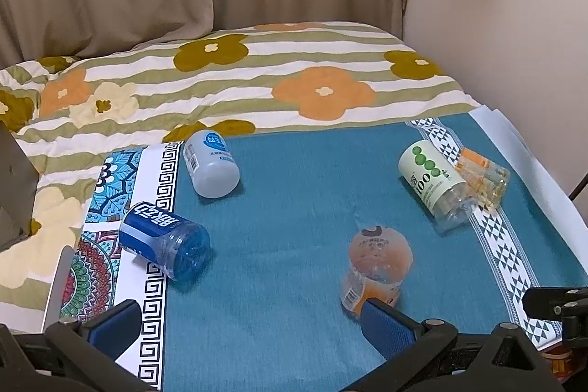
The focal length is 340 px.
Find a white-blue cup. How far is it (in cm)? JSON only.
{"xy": [212, 164], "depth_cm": 40.5}
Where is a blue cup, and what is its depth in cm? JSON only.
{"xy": [167, 241], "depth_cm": 33.8}
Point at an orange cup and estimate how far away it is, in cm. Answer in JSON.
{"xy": [377, 269], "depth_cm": 27.3}
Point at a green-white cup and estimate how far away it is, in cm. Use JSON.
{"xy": [436, 182], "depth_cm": 36.6}
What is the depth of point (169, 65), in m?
1.08
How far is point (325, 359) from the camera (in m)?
0.31
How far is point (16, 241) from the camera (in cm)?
65.3
